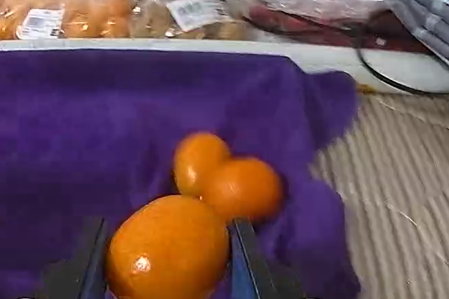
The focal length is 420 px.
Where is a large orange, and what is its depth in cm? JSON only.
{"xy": [168, 254], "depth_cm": 10.2}
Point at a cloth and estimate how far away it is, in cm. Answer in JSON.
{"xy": [43, 140], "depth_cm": 29.2}
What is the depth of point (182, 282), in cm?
10.1
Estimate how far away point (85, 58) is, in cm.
33.0
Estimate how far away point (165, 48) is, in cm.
32.7
